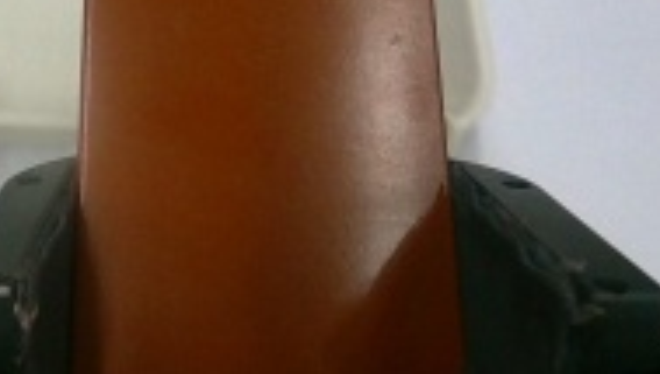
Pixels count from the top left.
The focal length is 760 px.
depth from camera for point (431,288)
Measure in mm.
Roughly 92 mm
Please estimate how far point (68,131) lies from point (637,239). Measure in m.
Roughly 0.229 m
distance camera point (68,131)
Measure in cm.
Roughly 22.1 cm
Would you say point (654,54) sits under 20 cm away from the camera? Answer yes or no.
No
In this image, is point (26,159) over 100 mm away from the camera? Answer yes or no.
Yes
